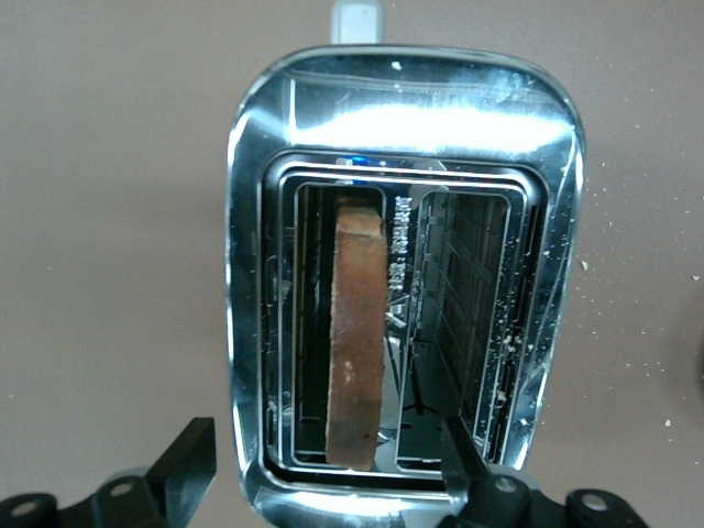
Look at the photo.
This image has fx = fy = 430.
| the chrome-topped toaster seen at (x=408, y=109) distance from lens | 6.4 in. |
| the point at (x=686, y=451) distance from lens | 16.3 in. |
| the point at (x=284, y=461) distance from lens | 8.3 in. |
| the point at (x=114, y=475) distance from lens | 17.4 in. |
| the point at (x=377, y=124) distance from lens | 6.5 in. |
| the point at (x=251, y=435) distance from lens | 8.1 in. |
